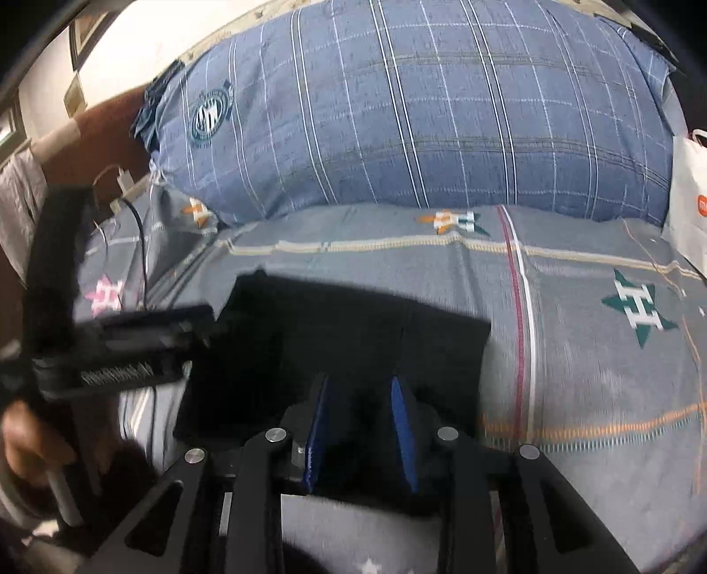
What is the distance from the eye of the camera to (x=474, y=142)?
0.328 metres

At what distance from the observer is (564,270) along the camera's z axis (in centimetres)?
22.3

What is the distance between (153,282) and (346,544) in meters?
0.488

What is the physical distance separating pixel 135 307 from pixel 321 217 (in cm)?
35.8

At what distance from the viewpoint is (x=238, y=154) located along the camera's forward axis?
440 mm

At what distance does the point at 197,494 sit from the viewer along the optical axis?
0.049 meters

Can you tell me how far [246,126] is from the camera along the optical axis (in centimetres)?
40.8

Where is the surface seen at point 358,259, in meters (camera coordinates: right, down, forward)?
(0.004, -0.060, 0.308)

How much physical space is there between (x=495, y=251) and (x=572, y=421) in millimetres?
194

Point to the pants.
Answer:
(335, 335)

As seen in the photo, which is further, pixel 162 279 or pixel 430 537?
pixel 162 279

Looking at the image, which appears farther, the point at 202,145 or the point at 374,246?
the point at 202,145

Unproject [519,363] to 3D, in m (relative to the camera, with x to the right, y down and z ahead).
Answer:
(0.126, 0.039, 0.179)

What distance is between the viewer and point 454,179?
0.377m

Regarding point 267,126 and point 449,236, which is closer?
point 449,236

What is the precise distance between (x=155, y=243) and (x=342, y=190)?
0.369 meters

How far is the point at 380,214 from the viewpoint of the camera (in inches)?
15.45

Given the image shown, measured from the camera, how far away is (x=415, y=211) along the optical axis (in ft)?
1.270
